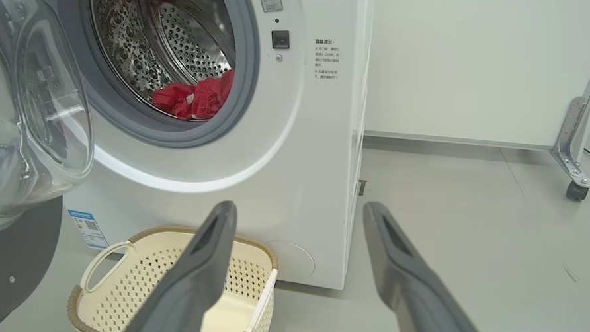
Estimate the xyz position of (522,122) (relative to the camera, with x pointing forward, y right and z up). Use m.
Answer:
(0.940, 0.643, 0.122)

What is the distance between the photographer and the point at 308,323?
55.0cm

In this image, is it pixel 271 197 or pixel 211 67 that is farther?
pixel 211 67

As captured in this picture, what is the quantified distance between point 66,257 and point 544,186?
1.27m

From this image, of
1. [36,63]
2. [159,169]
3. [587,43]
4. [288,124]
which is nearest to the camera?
[36,63]

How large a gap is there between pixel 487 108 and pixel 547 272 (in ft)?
1.61

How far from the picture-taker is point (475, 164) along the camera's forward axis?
1.04 m

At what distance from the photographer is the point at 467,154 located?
110.0 cm

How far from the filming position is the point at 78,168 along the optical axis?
32.5 centimetres

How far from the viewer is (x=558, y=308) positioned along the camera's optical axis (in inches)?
22.06

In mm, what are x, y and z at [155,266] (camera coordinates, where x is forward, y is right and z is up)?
(579, -265, -188)

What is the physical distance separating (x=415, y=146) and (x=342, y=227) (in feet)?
2.54

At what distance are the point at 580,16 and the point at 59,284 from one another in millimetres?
1341

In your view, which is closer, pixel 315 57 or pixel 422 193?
pixel 315 57

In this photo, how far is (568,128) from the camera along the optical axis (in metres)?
0.92

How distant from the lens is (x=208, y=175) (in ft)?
1.72

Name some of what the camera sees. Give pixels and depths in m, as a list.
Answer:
- washing machine (319, 161): 0.455 m
- cream basket (114, 307): 0.493 m

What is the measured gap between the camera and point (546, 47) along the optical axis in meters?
0.85
